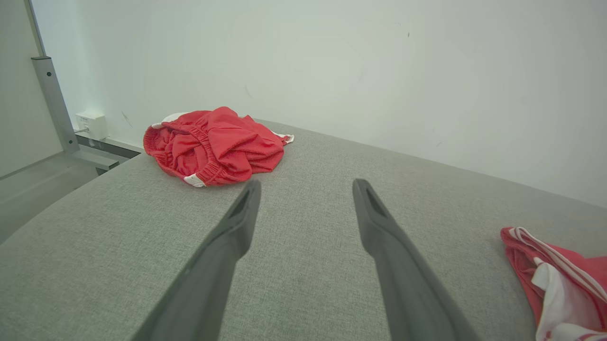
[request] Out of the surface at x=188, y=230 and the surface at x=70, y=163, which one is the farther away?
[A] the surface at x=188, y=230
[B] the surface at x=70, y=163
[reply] B
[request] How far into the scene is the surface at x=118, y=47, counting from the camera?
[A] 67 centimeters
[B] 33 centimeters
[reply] A
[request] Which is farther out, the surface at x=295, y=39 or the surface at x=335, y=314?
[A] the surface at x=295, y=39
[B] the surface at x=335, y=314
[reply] A
